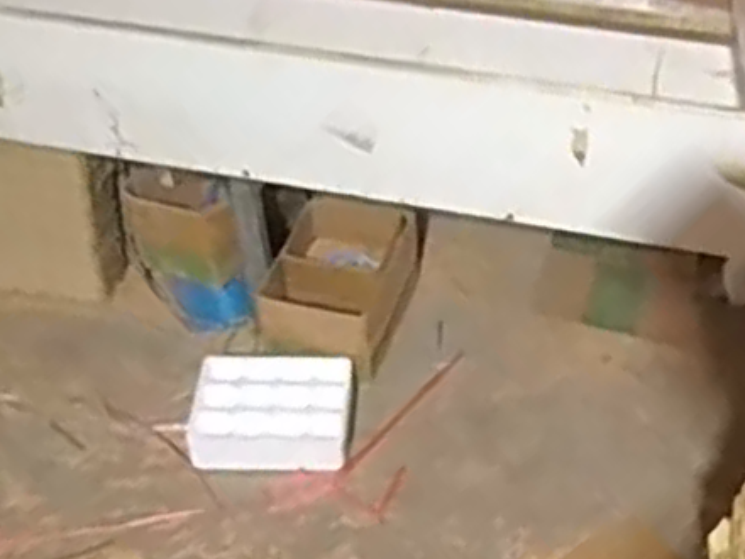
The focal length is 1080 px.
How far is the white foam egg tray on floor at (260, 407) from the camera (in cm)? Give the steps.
Endpoints: (188, 415), (353, 415)
Actual span ≈ 26.5 cm
Span in the image = 353 - 188 = 165 px
Distance = focal length * actual span / span in the image = 1080 * 26.5 / 165 = 173.5 cm
